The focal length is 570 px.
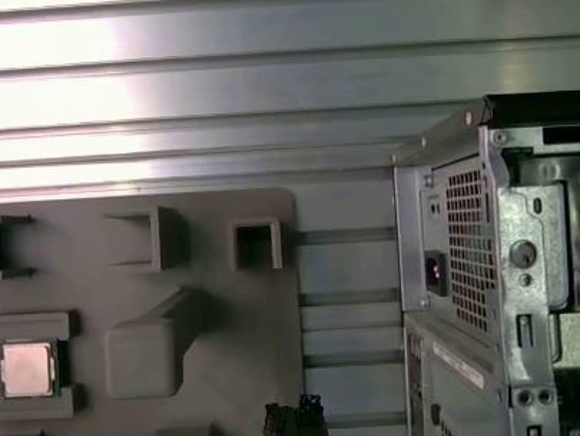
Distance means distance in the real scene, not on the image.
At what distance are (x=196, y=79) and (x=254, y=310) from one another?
0.156 metres

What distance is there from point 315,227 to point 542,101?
18.9cm

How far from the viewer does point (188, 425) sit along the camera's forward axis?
0.361 metres

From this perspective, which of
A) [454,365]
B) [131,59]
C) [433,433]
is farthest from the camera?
[131,59]

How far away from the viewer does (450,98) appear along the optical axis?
1.232 ft

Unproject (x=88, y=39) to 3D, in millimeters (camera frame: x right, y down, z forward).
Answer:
(-135, -119, 370)

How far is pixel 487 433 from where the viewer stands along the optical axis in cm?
22.1

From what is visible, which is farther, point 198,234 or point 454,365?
point 198,234

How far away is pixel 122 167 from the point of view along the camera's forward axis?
0.370 m

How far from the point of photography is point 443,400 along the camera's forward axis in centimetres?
28.6

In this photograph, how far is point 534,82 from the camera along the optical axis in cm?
37.7

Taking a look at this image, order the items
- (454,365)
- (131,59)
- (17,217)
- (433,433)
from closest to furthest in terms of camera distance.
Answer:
(454,365), (433,433), (17,217), (131,59)

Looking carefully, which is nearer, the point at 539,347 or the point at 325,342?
the point at 539,347

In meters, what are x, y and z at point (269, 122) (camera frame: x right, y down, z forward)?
(-0.013, -0.063, 0.372)

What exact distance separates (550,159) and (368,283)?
18.3 centimetres

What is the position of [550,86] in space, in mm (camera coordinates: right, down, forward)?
(172, -87, 378)

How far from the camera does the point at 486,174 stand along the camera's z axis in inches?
8.16

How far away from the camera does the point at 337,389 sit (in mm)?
370

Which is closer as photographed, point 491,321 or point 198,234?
point 491,321

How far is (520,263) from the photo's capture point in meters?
0.201

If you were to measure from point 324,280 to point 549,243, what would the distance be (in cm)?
18.5

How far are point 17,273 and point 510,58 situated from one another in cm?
34.5

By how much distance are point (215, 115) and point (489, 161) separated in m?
0.211
